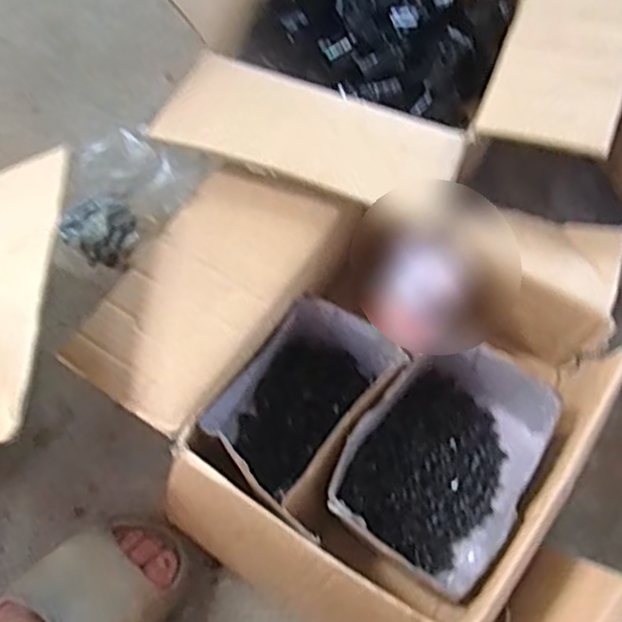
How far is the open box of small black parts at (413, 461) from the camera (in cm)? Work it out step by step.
Opposite edges: (510, 360), (384, 558)
Physical size ≈ 22.7 cm
Size in pixels = √((510 − 384)² + (558 − 360)²) = 235 px
Focal length ≈ 700 px
Depth = focal length × physical size ÷ size in pixels = 700 × 22.7 ÷ 235 = 67.6 cm
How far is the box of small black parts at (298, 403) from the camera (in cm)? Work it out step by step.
Opposite edges: (372, 325), (250, 497)
Physical size ≈ 20.6 cm
Size in pixels = √((372 − 250)² + (497 − 325)²) = 211 px
Depth = focal length × physical size ÷ size in pixels = 700 × 20.6 ÷ 211 = 68.3 cm
